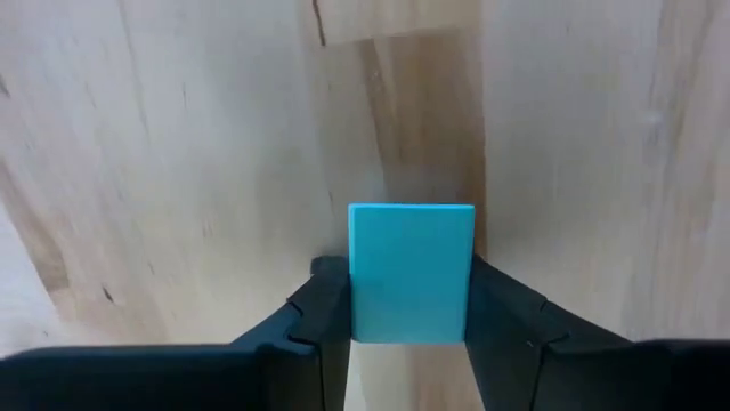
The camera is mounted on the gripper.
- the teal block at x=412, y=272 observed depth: 9 cm
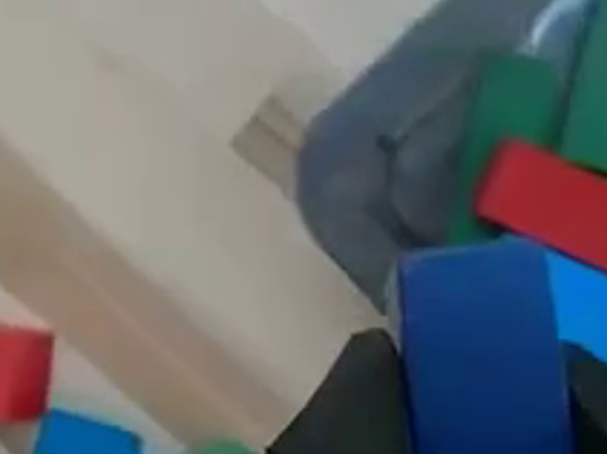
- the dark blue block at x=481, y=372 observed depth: 9 cm
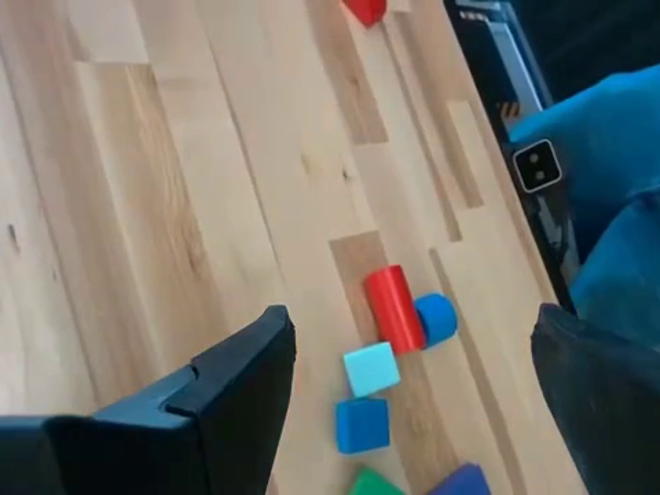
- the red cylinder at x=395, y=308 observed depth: 31 cm
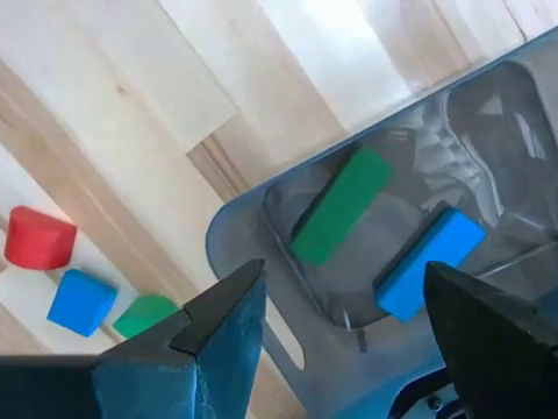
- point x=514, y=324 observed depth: 6 cm
